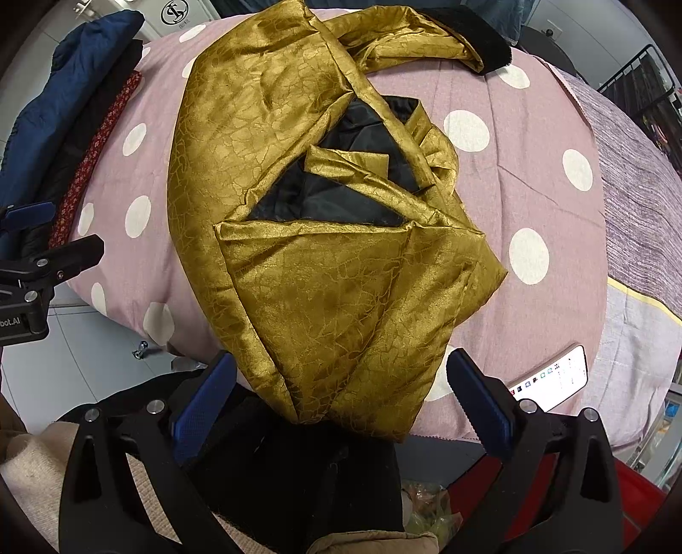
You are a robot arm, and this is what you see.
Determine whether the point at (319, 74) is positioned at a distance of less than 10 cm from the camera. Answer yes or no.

no

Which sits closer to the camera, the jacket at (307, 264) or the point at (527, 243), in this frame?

the jacket at (307, 264)

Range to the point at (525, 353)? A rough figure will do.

about 24 cm

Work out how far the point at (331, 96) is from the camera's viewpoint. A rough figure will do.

about 17 cm

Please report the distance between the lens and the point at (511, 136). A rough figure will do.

about 26 cm

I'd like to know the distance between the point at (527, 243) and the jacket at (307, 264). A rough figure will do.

about 26 cm

